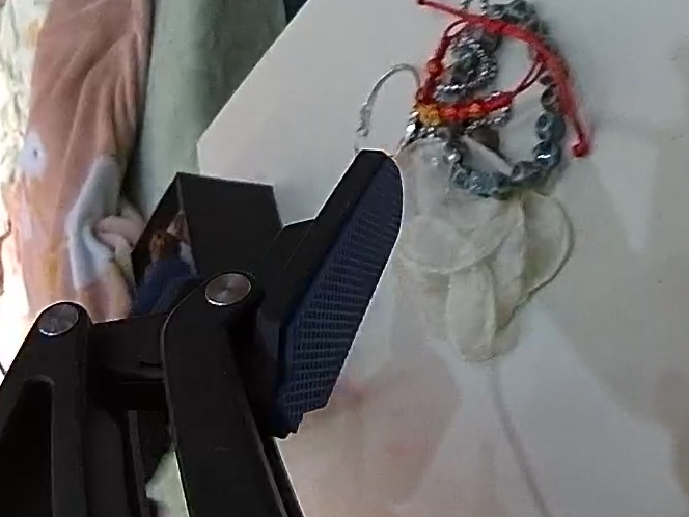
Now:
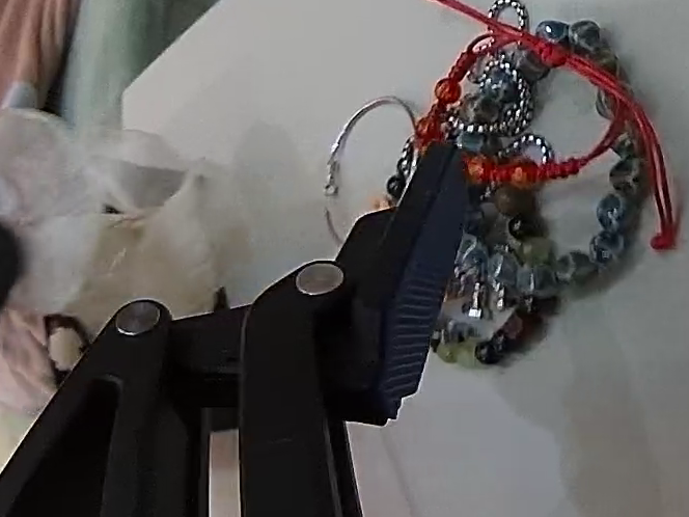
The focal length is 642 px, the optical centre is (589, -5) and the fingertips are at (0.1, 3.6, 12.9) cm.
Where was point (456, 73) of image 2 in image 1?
[439, 54]
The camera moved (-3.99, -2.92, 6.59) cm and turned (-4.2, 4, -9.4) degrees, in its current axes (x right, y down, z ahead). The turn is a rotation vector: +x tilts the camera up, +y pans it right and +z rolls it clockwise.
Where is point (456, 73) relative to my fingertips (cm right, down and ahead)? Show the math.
Match in image 1: (439, 54)
Lens distortion: small
Corrected for the turn = (439, 54) rotated by (4.2, -4, 9.4) degrees = (388, -22)
Disparity in y = -22 - 73 = -95 px
Pixels from centre = -22 - (-5) = -17 px
Depth = (focal length * move down - pixels from centre * move ahead) / disparity = (642 * (-2.92) - (-17) * 6.59) / (-95) = (-1874.64 - (-112.03)) / (-95) = -1762.61 / (-95) = 18.6 cm
Right of the camera = (x - centre x) * depth / focal length = (456 - 589) * 18.6 / 642 = -3.9 cm
Down from the camera = (y - centre y) * depth / focal length = (73 - (-5)) * 18.6 / 642 = 2.3 cm
Offset = (right, down, depth) - fingertips = (-3.9, 2.3, 18.6) - (0.1, 3.6, 12.9) = (-4.0, -1.3, 5.7) cm
Would closing now pinch that exact spot? no
